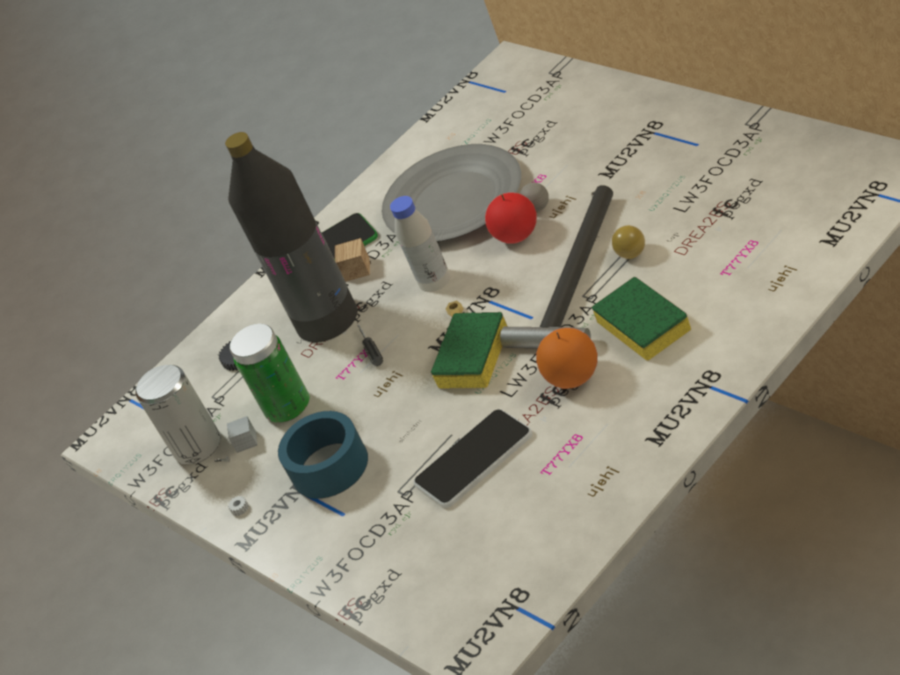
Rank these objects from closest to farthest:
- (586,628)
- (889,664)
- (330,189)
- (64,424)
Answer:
(889,664)
(586,628)
(64,424)
(330,189)

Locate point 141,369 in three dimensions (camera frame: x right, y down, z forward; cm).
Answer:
(-61.0, 6.4, 348.4)

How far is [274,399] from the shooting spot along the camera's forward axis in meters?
2.192

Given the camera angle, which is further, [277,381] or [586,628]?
[586,628]

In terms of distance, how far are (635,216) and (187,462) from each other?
66.0 cm

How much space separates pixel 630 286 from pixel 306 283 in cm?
41.6

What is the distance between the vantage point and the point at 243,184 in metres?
2.161

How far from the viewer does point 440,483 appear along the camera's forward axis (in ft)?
6.730

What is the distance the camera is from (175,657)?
114.43 inches

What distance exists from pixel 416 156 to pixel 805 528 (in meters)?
0.822

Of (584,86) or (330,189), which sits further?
(330,189)

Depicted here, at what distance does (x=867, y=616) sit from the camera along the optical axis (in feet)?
8.324

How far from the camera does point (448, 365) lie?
2.160 meters

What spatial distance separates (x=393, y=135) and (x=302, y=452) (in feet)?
5.682

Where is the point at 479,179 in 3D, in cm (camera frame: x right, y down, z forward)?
(4.1, -22.0, 245.5)

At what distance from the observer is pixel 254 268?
3.605 metres

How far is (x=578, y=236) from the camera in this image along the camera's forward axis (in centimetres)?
226.5

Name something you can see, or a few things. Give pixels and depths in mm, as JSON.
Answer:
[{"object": "sponge", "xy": [468, 351], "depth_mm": 2167}, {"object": "ball", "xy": [628, 242], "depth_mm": 2211}]
